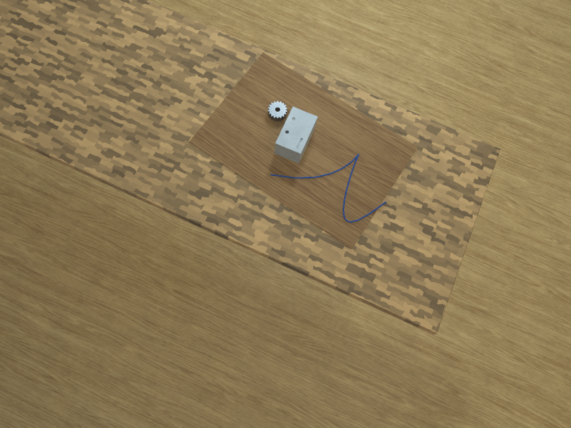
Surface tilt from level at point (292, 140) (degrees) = 0
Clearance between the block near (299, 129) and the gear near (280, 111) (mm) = 13
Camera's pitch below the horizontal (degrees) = 72
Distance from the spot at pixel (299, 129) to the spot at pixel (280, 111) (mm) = 88
